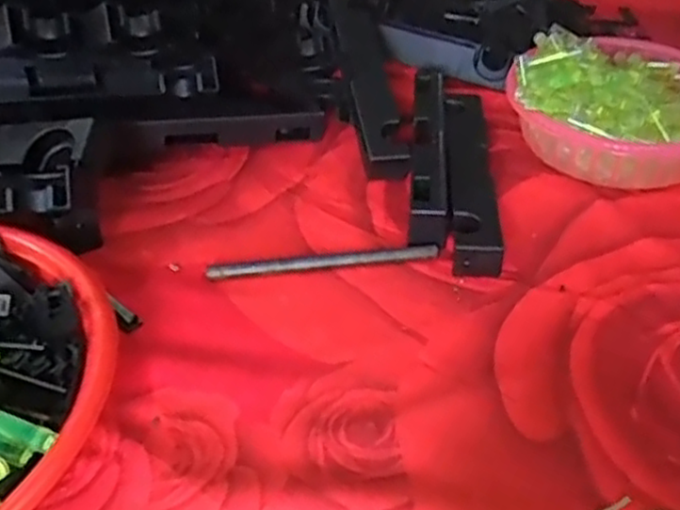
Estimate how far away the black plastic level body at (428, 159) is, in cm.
53.0
